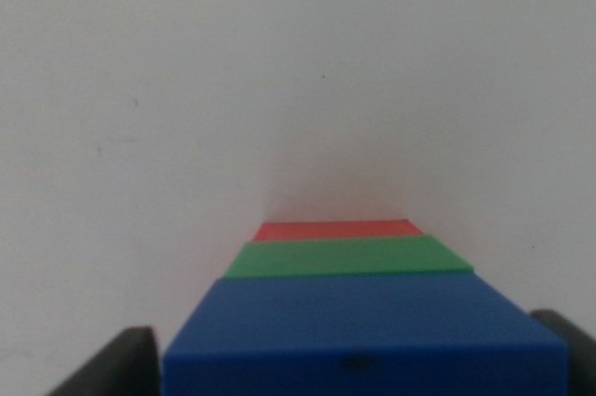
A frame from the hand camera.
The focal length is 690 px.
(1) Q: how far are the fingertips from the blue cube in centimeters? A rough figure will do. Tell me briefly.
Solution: From the end effector fingertips to the blue cube it is 3 centimetres.
